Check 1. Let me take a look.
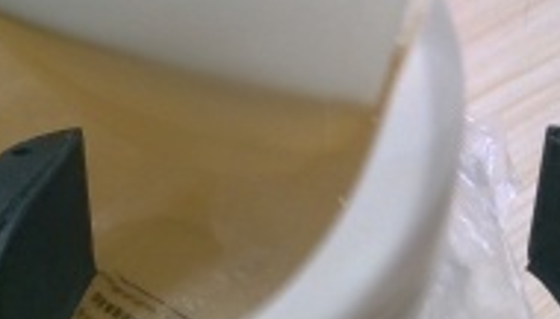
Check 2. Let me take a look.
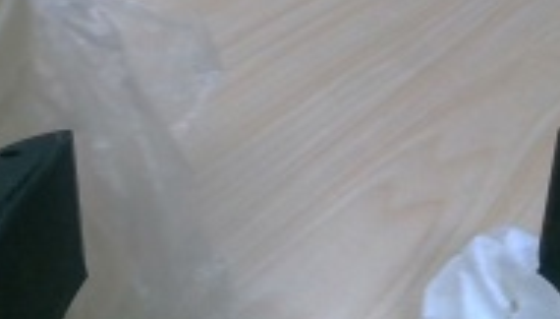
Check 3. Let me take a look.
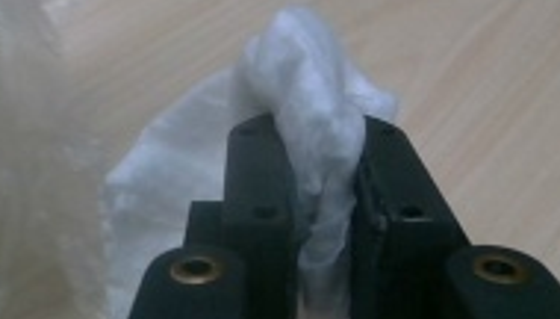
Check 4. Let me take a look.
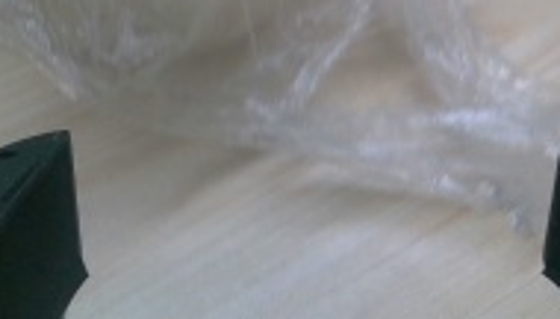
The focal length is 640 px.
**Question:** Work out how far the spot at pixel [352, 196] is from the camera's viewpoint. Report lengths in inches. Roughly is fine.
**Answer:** 8 inches

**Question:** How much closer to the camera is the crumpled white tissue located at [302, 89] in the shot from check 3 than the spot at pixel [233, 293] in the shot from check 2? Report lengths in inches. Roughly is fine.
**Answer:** 6 inches

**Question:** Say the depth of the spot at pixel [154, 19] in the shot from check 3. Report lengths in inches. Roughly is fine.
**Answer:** 11 inches

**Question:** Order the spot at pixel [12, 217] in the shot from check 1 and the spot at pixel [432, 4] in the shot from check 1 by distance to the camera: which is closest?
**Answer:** the spot at pixel [12, 217] in the shot from check 1

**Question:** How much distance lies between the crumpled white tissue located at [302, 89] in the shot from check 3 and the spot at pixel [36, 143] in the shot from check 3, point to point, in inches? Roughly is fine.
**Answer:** 3 inches

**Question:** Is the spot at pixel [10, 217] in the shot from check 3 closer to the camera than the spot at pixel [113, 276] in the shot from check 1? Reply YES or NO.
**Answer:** YES

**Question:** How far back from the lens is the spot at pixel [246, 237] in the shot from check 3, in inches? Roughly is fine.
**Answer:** 3 inches

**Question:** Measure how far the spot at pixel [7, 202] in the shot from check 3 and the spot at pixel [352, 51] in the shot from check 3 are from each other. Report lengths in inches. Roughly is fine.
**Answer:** 6 inches

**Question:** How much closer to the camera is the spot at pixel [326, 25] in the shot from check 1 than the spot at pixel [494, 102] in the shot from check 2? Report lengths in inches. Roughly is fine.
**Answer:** 9 inches

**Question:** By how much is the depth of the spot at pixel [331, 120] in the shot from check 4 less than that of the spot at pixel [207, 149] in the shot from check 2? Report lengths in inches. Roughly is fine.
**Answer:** 3 inches

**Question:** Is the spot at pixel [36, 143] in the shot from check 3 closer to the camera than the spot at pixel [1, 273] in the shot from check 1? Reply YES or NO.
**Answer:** NO

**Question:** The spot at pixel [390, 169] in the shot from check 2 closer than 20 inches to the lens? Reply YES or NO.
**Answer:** YES

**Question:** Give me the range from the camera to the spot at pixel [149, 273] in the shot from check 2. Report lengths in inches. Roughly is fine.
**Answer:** 7 inches

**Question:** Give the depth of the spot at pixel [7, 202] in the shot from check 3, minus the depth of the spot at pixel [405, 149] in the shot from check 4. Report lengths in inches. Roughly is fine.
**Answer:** -2 inches

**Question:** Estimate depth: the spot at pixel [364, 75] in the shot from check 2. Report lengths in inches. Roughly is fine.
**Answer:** 13 inches

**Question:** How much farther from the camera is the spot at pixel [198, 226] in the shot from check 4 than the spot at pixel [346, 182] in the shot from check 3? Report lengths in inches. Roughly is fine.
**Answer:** 4 inches

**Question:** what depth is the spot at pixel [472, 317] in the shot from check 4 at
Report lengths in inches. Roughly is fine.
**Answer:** 8 inches

